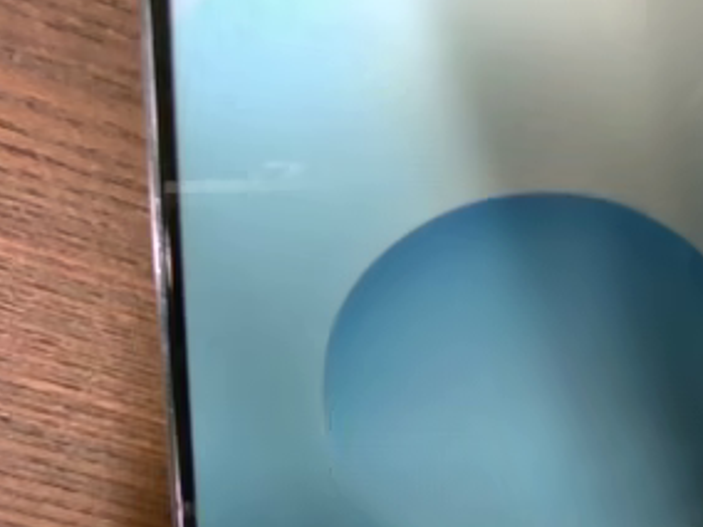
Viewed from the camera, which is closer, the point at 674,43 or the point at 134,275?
the point at 674,43

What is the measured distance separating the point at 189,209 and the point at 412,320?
22 millimetres

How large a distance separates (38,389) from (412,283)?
0.043 meters

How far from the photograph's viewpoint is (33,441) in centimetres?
9.3

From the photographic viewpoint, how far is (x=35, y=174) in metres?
0.082

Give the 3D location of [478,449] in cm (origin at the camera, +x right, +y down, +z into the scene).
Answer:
(1.3, 1.9, 8.0)

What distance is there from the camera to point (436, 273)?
0.075 metres

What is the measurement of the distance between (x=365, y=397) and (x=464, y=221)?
0.020 metres

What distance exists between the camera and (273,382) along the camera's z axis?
3.15 inches

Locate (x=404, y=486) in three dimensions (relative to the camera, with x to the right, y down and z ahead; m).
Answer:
(0.006, 0.023, 0.083)

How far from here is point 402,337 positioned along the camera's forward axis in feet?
0.254

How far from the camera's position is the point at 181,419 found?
0.278ft

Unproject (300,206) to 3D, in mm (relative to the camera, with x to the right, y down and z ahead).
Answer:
(-4, -5, 74)

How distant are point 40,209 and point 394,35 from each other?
0.039m

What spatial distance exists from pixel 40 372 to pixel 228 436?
0.071 feet

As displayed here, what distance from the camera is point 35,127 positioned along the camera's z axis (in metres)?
0.080

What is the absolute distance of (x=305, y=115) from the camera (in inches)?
2.77

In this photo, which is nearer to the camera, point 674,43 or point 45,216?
point 674,43

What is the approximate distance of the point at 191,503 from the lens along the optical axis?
8.6 centimetres
